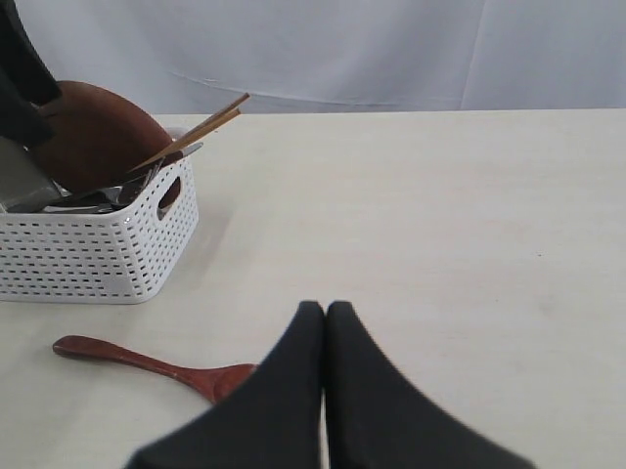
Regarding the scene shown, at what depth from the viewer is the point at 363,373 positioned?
0.082 meters

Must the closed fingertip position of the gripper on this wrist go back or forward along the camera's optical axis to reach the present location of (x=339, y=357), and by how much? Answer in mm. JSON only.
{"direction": "back", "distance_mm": 31}

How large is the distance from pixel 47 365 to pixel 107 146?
7.33 inches

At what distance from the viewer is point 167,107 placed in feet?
3.518

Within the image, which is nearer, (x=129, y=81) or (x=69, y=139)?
(x=69, y=139)

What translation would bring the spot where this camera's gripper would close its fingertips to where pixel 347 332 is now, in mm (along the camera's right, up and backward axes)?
(6, 10, 22)

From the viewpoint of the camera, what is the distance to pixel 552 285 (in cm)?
37.2

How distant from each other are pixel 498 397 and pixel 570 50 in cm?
75.2

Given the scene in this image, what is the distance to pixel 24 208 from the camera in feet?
1.328

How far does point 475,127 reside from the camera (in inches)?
23.89

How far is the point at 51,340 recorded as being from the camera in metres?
0.361

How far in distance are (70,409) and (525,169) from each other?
1.524 ft

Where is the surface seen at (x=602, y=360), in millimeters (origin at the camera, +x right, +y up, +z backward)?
(187, -93, -313)

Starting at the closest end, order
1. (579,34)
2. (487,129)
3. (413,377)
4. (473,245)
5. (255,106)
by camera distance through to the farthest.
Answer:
(413,377)
(473,245)
(487,129)
(579,34)
(255,106)

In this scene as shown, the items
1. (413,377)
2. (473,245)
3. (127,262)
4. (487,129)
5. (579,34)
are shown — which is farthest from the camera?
(579,34)

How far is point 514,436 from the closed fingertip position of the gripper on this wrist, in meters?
0.213

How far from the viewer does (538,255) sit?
40.1cm

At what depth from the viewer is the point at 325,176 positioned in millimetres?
533

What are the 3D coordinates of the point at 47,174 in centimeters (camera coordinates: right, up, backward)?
(-24.1, 3.8, -44.3)

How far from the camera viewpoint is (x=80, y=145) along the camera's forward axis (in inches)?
16.77

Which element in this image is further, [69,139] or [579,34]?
[579,34]

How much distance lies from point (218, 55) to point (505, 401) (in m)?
0.873

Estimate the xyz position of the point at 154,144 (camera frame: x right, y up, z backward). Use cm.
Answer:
(-13.8, 6.3, -42.3)

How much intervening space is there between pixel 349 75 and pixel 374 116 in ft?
1.114

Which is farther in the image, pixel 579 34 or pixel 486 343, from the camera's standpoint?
pixel 579 34

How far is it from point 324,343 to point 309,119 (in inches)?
23.31

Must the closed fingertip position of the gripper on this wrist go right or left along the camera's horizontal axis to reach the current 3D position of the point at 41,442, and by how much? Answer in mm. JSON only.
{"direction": "left", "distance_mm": 165}
